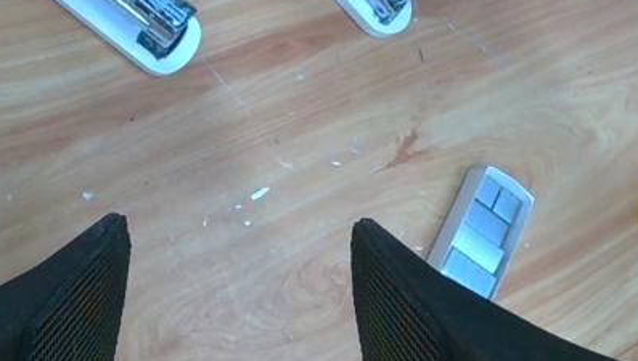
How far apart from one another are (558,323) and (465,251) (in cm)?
7.1

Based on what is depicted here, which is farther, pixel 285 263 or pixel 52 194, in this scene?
pixel 285 263

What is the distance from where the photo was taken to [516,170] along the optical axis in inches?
13.69

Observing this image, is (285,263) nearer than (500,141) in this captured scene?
Yes

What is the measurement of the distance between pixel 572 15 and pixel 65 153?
0.884 feet

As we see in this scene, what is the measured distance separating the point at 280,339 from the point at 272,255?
34 millimetres

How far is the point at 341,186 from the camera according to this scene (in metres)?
0.305

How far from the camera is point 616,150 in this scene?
1.238 ft

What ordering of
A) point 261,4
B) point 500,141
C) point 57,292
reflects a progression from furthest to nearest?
point 500,141 → point 261,4 → point 57,292

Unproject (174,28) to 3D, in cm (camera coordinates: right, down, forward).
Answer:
(-5.5, -5.8, 25.7)

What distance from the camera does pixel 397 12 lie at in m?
0.313

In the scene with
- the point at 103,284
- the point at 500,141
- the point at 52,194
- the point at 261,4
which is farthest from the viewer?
the point at 500,141

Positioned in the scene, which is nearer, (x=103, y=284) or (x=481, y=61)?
(x=103, y=284)

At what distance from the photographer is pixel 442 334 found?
0.285ft

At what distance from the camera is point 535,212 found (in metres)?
0.350

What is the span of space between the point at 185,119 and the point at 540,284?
18.8cm

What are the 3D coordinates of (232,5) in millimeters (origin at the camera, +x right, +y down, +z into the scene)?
(-37, -75, 291)

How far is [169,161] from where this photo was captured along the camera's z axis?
272 millimetres

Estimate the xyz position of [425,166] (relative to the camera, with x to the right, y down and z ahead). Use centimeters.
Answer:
(4.7, -0.7, 32.5)

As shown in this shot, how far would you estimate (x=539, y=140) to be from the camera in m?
0.356

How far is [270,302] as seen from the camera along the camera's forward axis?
286 mm

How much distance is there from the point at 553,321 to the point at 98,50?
0.245 m

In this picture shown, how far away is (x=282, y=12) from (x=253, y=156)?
66mm
